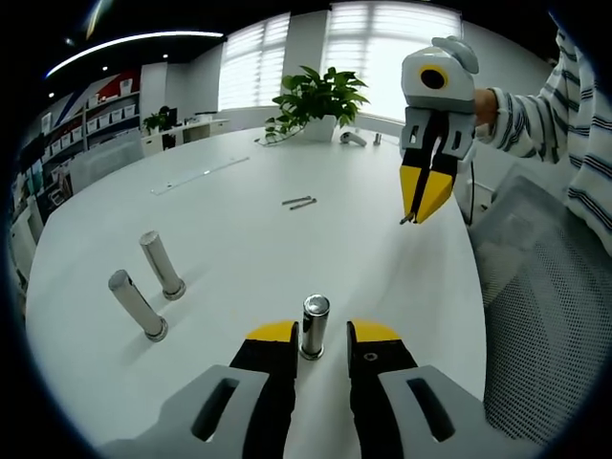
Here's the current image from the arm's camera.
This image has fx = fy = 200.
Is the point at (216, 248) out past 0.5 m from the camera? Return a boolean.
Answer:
False
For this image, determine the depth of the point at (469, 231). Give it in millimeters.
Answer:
About 310 mm from the camera.
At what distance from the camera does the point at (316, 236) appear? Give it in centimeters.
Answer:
Somewhere near 25.4 cm.
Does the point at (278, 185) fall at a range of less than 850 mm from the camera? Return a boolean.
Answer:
True
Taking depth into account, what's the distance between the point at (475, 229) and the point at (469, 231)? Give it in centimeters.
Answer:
Straight line: 1.7 cm.
